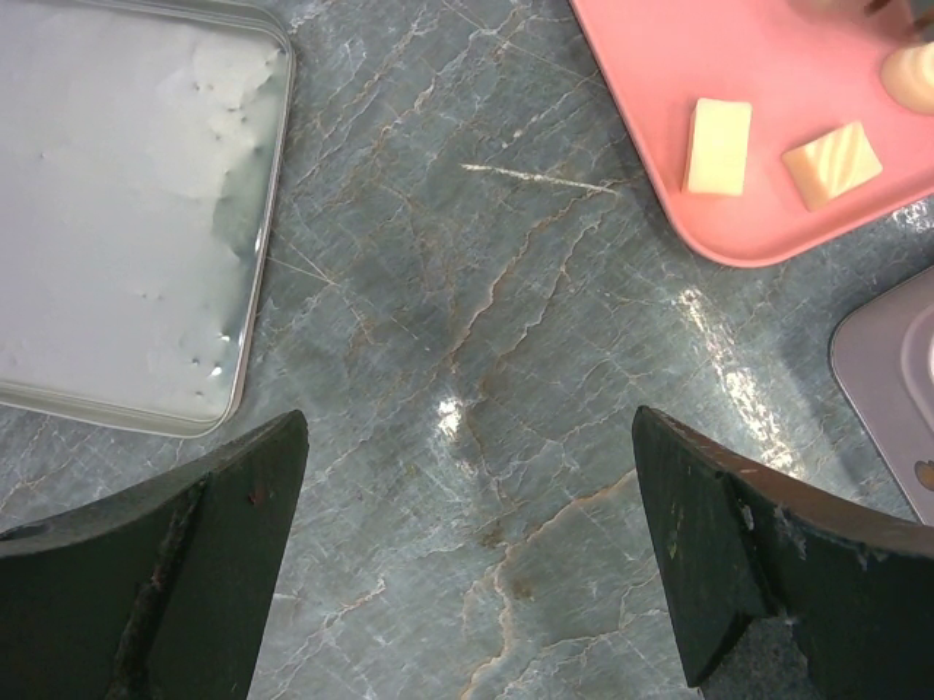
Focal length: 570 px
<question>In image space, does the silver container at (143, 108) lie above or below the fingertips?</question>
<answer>The silver container at (143, 108) appears above the fingertips in the picture.</answer>
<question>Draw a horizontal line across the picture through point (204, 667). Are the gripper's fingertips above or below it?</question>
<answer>The gripper's fingertips appear above point (204, 667) in the picture.</answer>
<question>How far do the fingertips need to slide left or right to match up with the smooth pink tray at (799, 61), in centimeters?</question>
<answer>13.4 centimeters right or so.</answer>
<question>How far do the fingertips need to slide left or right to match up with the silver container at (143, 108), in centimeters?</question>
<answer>14.4 centimeters left or so.</answer>
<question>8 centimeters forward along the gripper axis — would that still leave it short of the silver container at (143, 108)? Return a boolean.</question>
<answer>True</answer>
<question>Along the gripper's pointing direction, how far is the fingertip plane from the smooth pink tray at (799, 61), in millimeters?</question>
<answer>Around 157 millimeters forward.</answer>
